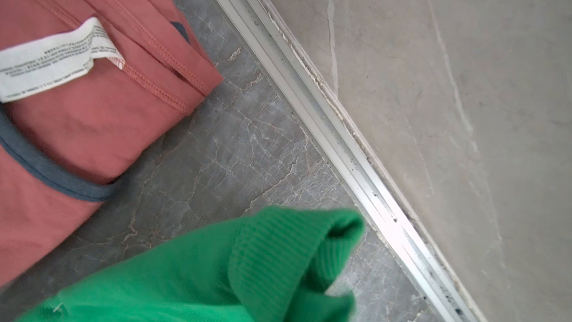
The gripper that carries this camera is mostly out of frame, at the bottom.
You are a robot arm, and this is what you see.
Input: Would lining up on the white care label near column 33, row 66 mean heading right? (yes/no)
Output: No.
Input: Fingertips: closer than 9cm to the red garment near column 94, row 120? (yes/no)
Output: No.
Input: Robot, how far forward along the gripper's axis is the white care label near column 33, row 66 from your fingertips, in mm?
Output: Something like 100mm.
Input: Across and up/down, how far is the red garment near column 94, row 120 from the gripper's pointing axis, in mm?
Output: Go 140mm left and 62mm up.
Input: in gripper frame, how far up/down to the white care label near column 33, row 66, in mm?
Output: The gripper should go 93mm up.
